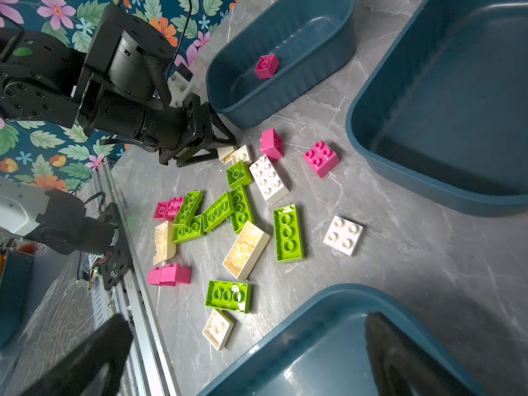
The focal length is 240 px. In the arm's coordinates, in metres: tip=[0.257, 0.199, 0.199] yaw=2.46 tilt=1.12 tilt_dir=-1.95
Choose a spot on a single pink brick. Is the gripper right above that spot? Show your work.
Single pink brick: pixel (266, 65)
Where the gripper would land: (343, 337)
Gap right in the image ≈ -0.034 m
Gap up in the image ≈ 0.380 m
Image right, in the arm's axes = (cos(yaw), sin(yaw)) = (cos(2.46), sin(2.46)) = (-0.777, 0.630)
Image up, in the arm's axes = (-sin(yaw), cos(yaw)) = (-0.630, -0.777)
Move = gap right × image right + gap up × image up = -0.034 × (-0.777, 0.630) + 0.380 × (-0.630, -0.777) = (-0.213, -0.317) m
New position = tip + move = (0.257, 0.199) + (-0.213, -0.317) = (0.044, -0.118) m
Length of the move = √((-0.213)² + (-0.317)²) = 0.382 m
Lined up (within 0.02 m)? 0.382 ≥ 0.02, so no
